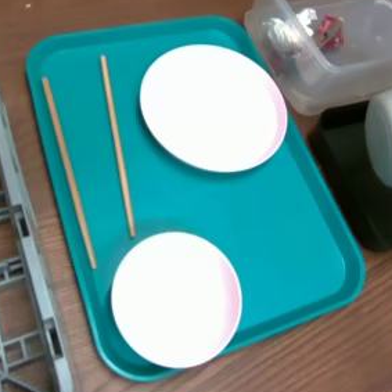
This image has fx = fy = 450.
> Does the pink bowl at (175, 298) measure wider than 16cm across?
no
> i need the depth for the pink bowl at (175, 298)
450mm
